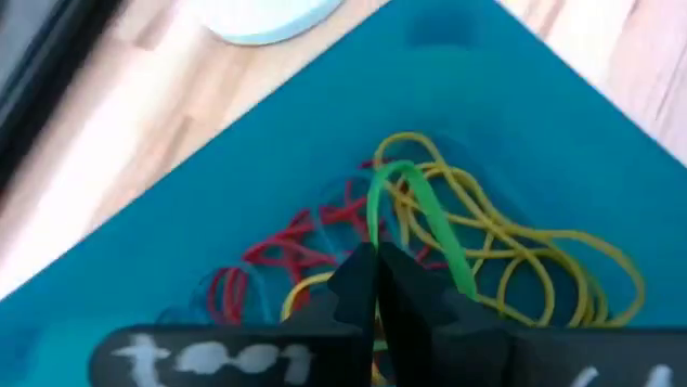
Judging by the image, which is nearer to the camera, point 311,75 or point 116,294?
point 311,75

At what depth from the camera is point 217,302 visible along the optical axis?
0.146 m

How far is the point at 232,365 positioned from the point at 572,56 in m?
0.162

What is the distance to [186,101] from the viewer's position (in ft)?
0.622

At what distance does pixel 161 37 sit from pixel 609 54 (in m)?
0.226

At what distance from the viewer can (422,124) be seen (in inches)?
5.35

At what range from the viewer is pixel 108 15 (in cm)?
22.5

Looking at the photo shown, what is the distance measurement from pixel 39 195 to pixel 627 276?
28.4cm

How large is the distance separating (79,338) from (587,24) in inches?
8.95

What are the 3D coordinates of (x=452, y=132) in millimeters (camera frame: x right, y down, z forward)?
(41, -23, 133)

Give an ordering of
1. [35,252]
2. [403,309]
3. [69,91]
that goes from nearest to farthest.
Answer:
1. [403,309]
2. [35,252]
3. [69,91]

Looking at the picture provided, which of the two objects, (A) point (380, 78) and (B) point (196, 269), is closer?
(A) point (380, 78)

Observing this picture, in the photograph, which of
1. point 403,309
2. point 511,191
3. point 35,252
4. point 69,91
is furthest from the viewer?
point 69,91

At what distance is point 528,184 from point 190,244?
121 mm

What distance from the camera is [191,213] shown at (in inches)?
4.56

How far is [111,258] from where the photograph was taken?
11.0cm

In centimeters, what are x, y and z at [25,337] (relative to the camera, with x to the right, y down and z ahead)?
(-10.1, 4.6, 11.1)

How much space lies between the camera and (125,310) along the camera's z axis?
133mm

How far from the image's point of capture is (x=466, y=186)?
130 mm

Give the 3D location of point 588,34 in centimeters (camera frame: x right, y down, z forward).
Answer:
(9.8, -6.4, 13.8)

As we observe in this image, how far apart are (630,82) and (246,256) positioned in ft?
0.536

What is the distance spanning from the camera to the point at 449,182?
13.0 centimetres

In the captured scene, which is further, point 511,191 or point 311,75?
point 511,191
